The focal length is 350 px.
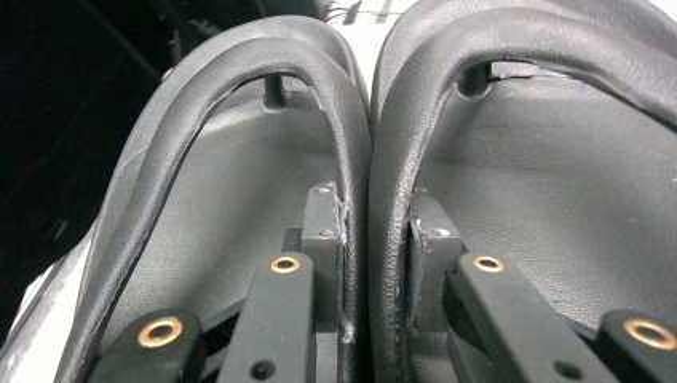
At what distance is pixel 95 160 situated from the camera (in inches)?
45.96

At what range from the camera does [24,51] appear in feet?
3.112

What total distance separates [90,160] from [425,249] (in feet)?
4.519

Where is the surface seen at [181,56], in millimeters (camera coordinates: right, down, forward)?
(-635, -546, 1401)

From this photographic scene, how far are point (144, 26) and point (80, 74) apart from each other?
320 millimetres

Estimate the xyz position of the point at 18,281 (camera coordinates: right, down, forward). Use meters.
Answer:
(-0.971, 0.276, 1.050)

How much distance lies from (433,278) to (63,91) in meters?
1.334

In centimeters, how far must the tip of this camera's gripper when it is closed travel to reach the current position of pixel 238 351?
6.8

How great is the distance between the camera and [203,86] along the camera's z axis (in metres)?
0.100

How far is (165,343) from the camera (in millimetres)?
56

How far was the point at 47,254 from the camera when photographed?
1102 mm

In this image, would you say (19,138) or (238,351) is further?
(19,138)

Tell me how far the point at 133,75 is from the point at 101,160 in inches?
12.65

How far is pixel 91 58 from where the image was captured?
1.100 metres

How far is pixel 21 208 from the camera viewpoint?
1.011 m

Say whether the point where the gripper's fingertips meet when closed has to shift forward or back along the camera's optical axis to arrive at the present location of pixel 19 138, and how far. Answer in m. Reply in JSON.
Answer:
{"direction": "forward", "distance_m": 0.862}

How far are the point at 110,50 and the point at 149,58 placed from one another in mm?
169

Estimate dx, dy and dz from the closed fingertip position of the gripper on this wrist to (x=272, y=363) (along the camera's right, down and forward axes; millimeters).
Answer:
(-18, 18, -63)

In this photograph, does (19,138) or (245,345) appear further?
(19,138)

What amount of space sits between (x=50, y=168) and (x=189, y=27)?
0.696m

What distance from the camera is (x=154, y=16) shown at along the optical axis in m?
1.292

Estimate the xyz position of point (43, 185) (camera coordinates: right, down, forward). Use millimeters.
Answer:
(-897, -16, 1051)

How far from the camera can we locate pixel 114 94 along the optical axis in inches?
46.59
